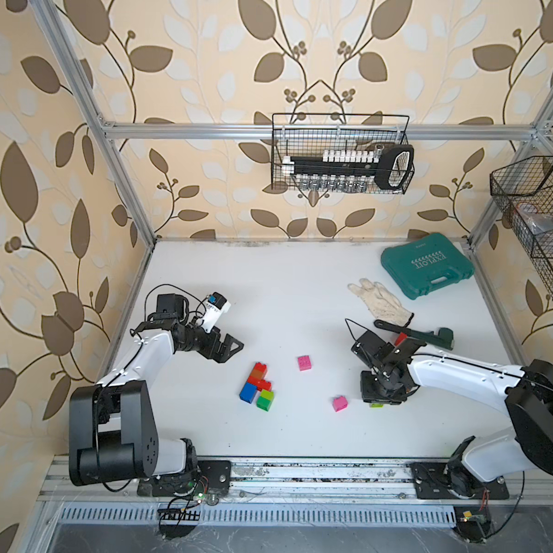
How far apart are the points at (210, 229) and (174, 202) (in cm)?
15.2
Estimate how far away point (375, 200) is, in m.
1.134
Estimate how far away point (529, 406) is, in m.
0.434
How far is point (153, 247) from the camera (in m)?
1.231
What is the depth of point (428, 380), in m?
0.592
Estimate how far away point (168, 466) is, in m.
0.590
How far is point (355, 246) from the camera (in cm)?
121.6
